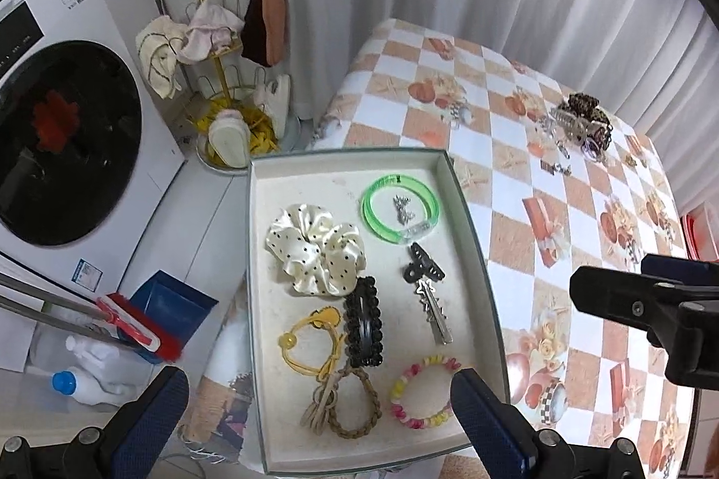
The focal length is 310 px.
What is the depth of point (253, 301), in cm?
26.2
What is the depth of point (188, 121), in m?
1.13
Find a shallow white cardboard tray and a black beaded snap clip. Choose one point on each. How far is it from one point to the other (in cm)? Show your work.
Shallow white cardboard tray: pixel (477, 257), depth ≈ 27.0 cm
Black beaded snap clip: pixel (364, 321), depth ≈ 26.7 cm
Offset in the image plane ≈ 12.5 cm
Depth offset = 27.0 − 26.7 = 0.3 cm
Straight-line distance = √(offset in the image plane² + depth offset²) = √(12.5² + 0.3²) = 12.5 cm
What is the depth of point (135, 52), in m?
0.56
